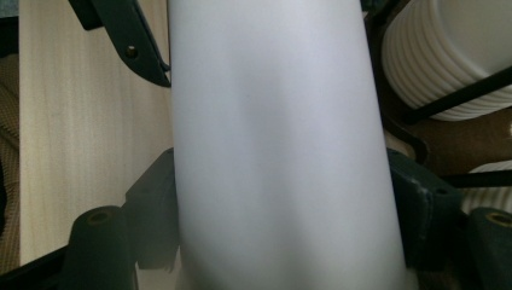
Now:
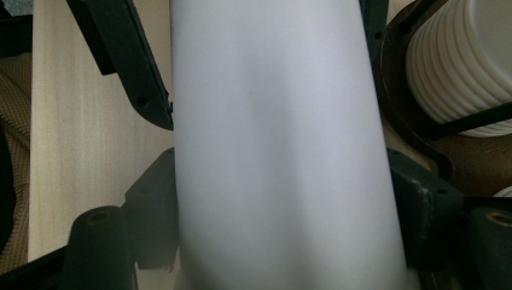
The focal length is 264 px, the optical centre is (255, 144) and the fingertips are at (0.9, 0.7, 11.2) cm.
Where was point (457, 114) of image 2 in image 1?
[427, 98]
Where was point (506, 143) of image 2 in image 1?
[476, 126]
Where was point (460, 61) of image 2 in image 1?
[428, 49]
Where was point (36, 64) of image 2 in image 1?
[23, 62]
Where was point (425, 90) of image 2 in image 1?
[399, 77]
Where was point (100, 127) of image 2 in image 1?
[89, 121]
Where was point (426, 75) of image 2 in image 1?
[400, 63]
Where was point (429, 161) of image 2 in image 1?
[406, 145]
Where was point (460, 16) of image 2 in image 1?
[426, 8]
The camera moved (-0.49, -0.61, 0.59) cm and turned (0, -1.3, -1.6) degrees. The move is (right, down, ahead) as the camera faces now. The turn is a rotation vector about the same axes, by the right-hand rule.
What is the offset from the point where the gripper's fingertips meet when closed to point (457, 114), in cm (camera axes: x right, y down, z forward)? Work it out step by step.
Match in image 1: (427, 98)
Lens distortion: small
Corrected for the turn = (427, 98) rotated by (0, 1.3, 1.6) degrees = (437, 102)
Parallax in x = 437 - 457 = -20 px
Pixels from centre = 437 - 255 = 182 px
Depth = (focal length * move right - pixels from centre * move ahead) / parallax = (264 * (-0.49) - 182 * 0.59) / (-20) = (-129.36 - 107.38) / (-20) = -236.74 / (-20) = 11.8 cm
Right of the camera = (x - centre x) * depth / focal length = (457 - 255) * 11.8 / 264 = 9.0 cm
Down from the camera = (y - centre y) * depth / focal length = (114 - 144) * 11.8 / 264 = -1.3 cm
Offset = (right, down, depth) - fingertips = (9.0, -1.3, 11.8) - (0.9, 0.7, 11.2) = (8.1, -2.0, 0.6) cm
Would closing now pinch that exact spot? no
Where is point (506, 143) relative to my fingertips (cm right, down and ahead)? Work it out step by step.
Match in image 1: (476, 126)
Lens distortion: small
Corrected for the turn = (476, 126) rotated by (0, 1.3, 1.6) degrees = (487, 132)
Parallax in x = 487 - 506 = -19 px
Pixels from centre = 487 - 255 = 232 px
Depth = (focal length * move right - pixels from centre * move ahead) / parallax = (264 * (-0.49) - 232 * 0.59) / (-19) = (-129.36 - 136.88) / (-19) = -266.24 / (-19) = 14.0 cm
Right of the camera ~ 13.5 cm
Down from the camera ~ -0.1 cm
Offset = (right, down, depth) - fingertips = (13.5, -0.1, 14.0) - (0.9, 0.7, 11.2) = (12.6, -0.8, 2.8) cm
Would closing now pinch that exact spot? no
